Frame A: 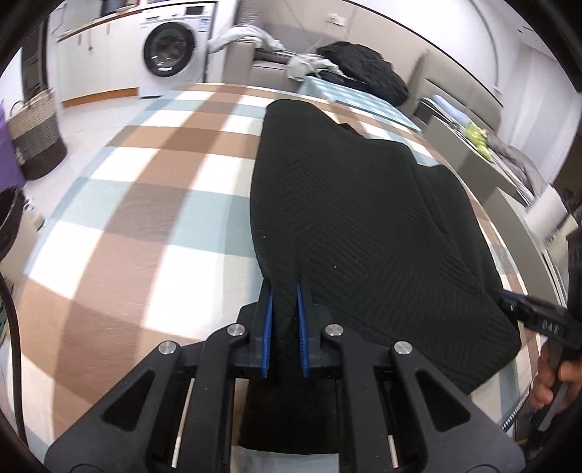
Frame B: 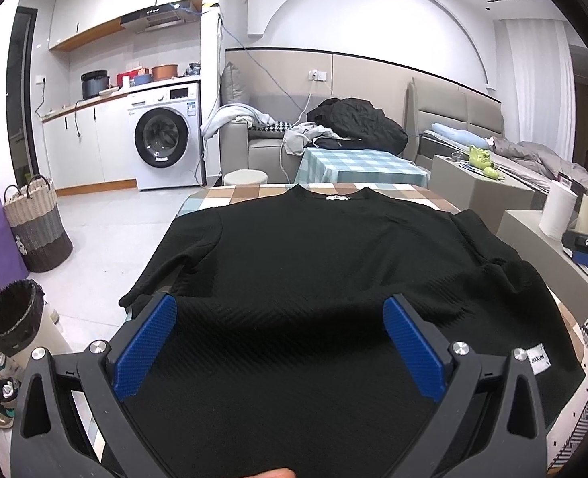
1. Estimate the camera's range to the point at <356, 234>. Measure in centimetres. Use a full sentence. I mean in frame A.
The distance between the lens and the point at <356, 234> is 19.4cm.
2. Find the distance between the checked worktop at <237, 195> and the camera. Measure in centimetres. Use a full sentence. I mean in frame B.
As far as I can tell, the checked worktop at <237, 195> is 70.0cm from the camera.
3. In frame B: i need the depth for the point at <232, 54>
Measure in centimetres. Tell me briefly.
The camera is separated from the point at <232, 54> by 191.8cm.
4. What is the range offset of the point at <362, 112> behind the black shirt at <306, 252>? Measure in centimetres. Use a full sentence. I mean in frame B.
Seen from the camera, the point at <362, 112> lies further off than the black shirt at <306, 252> by about 146.0cm.
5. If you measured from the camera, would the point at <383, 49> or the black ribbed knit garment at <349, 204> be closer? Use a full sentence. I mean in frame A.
Of the point at <383, 49> and the black ribbed knit garment at <349, 204>, the one in front from the camera's view is the black ribbed knit garment at <349, 204>.
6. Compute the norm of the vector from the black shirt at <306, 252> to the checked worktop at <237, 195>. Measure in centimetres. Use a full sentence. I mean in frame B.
The distance from the black shirt at <306, 252> to the checked worktop at <237, 195> is 32.9cm.
